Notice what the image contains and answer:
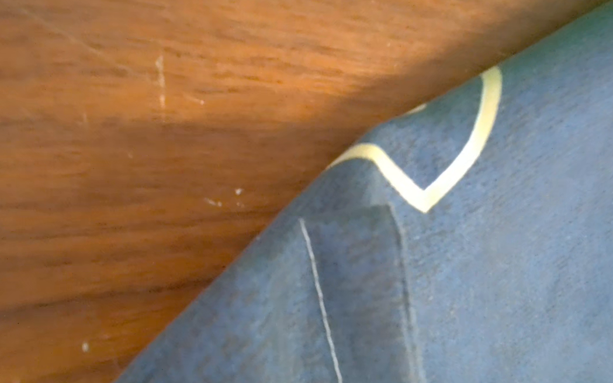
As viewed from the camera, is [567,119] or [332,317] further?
[567,119]

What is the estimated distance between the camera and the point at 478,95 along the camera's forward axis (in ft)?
0.40

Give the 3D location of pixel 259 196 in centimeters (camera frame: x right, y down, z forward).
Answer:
(-1.2, 0.2, 10.2)

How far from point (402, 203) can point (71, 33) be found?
8.5cm

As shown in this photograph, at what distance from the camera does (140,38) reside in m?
0.09

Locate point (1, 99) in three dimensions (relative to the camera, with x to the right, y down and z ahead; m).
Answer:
(-0.058, -0.016, 0.075)

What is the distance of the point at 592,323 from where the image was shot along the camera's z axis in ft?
0.52

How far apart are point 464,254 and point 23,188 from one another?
11.3 cm

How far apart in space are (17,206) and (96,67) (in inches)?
1.22

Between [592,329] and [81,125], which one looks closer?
[81,125]

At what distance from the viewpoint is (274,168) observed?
0.10 meters

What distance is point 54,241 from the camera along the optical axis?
79 mm

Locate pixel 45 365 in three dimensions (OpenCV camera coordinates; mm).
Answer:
(-58, 36, 78)

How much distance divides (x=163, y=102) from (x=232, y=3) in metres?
0.03

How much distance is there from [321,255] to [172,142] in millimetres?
43

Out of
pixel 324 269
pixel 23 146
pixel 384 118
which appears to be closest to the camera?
pixel 23 146

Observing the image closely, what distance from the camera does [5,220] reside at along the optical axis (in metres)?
0.07

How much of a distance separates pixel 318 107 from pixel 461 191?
0.153 feet

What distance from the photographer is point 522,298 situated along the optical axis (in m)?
0.13

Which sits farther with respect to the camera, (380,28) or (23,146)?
(380,28)

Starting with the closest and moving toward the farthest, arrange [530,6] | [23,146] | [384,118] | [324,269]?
[23,146] < [324,269] < [384,118] < [530,6]

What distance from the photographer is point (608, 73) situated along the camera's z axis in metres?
0.14

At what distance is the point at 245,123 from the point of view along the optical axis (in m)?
0.10
